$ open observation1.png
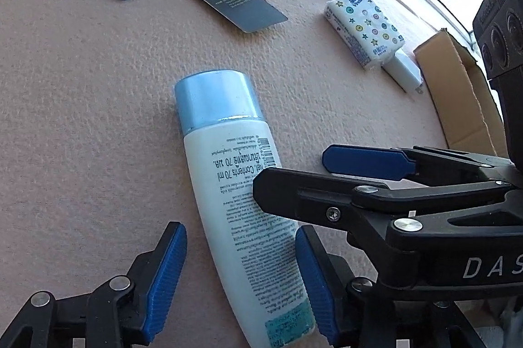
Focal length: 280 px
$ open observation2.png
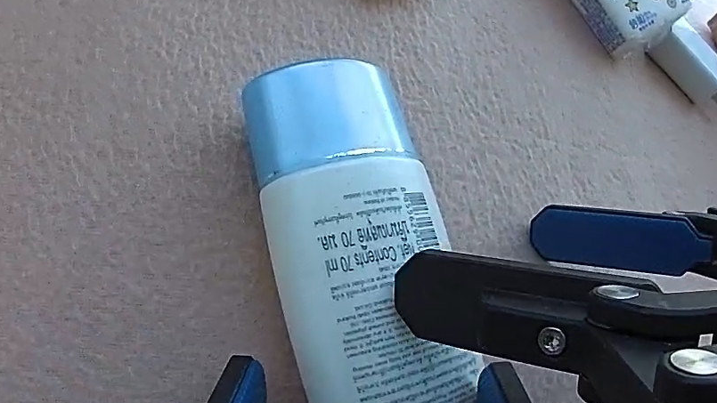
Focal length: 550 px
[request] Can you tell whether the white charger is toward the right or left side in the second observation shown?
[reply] right
